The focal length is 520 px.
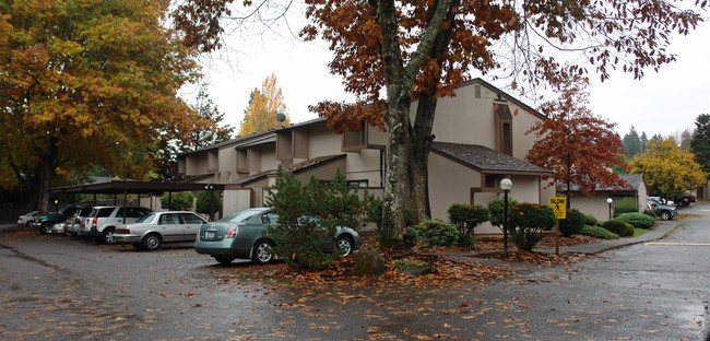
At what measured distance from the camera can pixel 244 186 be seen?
93.4 ft

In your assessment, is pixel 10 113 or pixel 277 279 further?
pixel 10 113

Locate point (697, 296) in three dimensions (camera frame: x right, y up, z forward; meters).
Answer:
(5.96, -2.19, 9.09)

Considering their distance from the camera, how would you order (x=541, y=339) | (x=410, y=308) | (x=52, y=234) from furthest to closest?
(x=52, y=234)
(x=410, y=308)
(x=541, y=339)

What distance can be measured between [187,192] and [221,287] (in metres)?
30.3

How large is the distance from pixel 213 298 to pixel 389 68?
23.9 feet

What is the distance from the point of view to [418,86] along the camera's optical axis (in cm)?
1845

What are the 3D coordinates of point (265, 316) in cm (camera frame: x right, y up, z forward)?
(-126, -207, 741)

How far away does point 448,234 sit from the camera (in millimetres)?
14297

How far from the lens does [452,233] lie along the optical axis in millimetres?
14336

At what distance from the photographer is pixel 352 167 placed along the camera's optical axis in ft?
84.0

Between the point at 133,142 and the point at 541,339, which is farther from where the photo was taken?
the point at 133,142

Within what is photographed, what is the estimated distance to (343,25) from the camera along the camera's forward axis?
679 inches

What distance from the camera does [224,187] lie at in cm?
2573

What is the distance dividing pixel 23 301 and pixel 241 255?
5478 mm

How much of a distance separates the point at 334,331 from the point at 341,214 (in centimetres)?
531

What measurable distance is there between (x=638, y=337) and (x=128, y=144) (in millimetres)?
27951

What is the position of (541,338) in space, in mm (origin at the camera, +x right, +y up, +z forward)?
(2159, -1944, 6062)

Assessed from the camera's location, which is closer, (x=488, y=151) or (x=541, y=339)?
(x=541, y=339)

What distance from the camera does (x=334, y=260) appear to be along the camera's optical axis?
12.2 meters

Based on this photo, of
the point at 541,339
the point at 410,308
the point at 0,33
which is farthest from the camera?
the point at 0,33

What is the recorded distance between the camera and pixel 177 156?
45938 mm

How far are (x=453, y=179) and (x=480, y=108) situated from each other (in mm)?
5910
